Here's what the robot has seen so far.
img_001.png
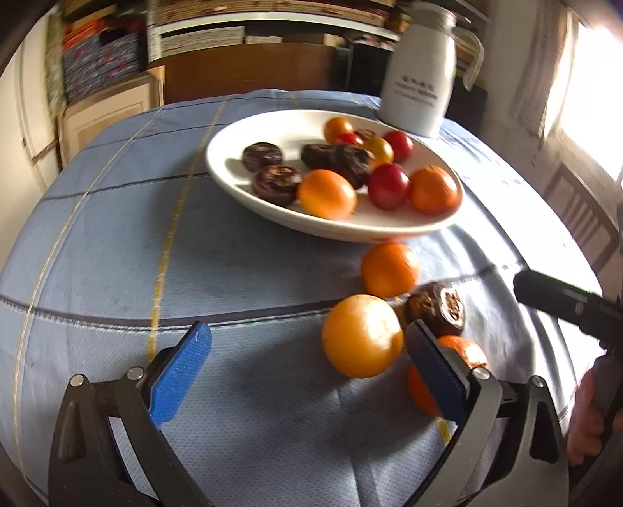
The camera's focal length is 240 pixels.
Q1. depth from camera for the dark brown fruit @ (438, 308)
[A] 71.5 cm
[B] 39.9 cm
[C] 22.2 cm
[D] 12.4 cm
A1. D

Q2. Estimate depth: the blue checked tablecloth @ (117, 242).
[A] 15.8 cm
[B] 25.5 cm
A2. A

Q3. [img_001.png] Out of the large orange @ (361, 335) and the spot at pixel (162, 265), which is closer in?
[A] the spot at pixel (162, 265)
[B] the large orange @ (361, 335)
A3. B

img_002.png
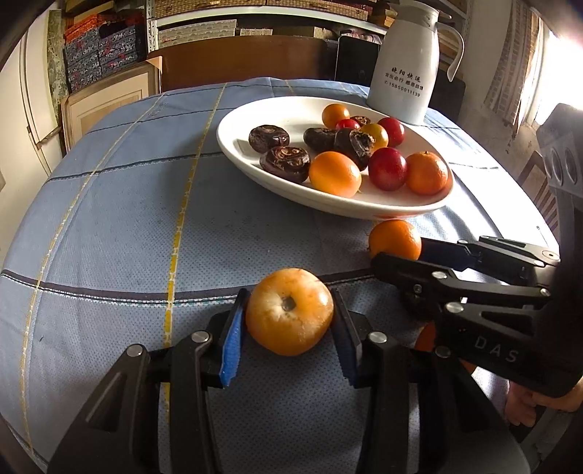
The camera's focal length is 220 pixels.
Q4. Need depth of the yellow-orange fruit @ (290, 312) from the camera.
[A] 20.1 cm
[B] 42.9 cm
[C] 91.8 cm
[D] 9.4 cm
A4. D

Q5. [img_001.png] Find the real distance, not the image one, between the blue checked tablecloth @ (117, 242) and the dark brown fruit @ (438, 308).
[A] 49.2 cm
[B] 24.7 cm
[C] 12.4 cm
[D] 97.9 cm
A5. B

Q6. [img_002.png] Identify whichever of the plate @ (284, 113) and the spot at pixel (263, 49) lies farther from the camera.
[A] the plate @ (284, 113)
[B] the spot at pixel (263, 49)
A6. B

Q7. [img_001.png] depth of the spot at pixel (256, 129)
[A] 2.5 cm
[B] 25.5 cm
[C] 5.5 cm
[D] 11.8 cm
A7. B

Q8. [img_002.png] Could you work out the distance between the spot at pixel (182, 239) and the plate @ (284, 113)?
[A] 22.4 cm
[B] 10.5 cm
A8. A

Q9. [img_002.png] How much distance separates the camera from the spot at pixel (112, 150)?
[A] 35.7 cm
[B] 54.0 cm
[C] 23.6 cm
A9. C

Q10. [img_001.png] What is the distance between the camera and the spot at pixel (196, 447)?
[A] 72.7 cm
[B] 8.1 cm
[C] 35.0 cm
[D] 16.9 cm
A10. B

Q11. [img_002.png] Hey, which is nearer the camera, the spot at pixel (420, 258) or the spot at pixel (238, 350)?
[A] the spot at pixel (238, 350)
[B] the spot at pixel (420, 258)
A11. A

